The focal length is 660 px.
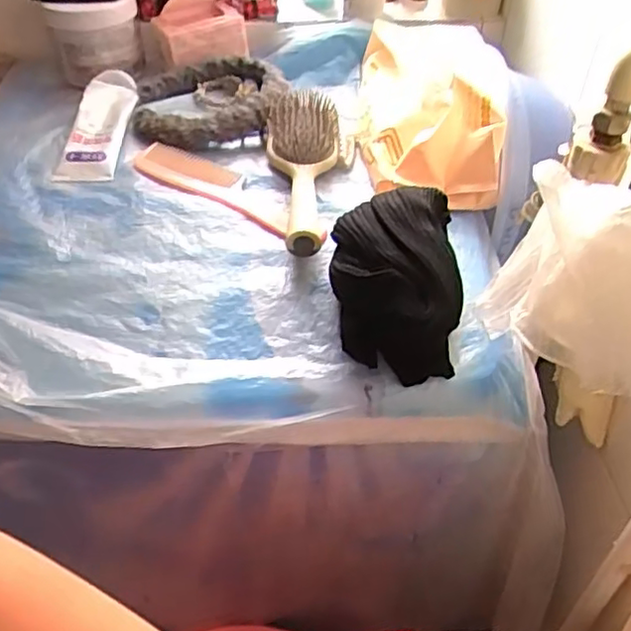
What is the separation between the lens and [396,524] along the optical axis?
0.599 m

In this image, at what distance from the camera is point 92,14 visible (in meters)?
0.704

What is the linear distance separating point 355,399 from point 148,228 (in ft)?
0.792

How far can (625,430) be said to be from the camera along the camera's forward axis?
593 mm

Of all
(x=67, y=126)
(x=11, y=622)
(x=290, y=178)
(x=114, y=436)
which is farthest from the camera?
(x=67, y=126)

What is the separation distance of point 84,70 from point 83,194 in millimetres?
209

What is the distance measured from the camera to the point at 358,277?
0.486 m

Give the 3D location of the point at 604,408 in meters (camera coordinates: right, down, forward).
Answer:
(0.257, 0.082, 0.586)

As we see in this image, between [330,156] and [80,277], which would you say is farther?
[330,156]

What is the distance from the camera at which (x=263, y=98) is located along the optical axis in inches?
25.93

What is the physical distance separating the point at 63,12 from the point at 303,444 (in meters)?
0.521

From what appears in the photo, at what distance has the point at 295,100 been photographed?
66.0cm

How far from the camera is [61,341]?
19.95 inches

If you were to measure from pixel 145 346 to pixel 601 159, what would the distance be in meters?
0.359

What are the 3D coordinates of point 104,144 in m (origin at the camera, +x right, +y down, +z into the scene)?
(-0.209, -0.169, 0.654)

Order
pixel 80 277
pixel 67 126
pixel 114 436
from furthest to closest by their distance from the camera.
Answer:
pixel 67 126 > pixel 80 277 > pixel 114 436

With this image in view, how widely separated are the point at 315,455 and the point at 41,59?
1.891ft

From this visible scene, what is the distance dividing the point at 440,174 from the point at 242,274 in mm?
208

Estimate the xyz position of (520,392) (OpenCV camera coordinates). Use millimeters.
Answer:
(165, 62, 533)

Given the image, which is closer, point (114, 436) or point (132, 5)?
point (114, 436)

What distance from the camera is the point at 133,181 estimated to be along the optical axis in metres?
0.624

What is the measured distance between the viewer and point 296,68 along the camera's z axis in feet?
2.480
